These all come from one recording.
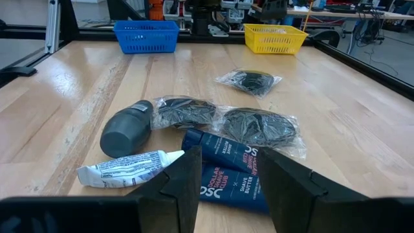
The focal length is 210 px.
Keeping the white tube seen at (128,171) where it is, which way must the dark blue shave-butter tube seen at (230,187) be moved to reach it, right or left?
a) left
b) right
a) left
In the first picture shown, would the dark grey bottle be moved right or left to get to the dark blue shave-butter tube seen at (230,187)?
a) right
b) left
a) right
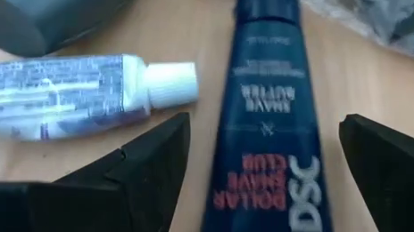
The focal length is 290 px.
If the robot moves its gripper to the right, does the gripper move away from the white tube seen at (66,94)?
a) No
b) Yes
b) Yes
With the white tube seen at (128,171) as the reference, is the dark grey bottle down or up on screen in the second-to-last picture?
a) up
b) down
a) up
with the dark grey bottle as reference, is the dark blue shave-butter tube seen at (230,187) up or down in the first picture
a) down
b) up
a) down
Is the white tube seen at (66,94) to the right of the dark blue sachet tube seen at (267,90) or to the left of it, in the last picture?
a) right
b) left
b) left
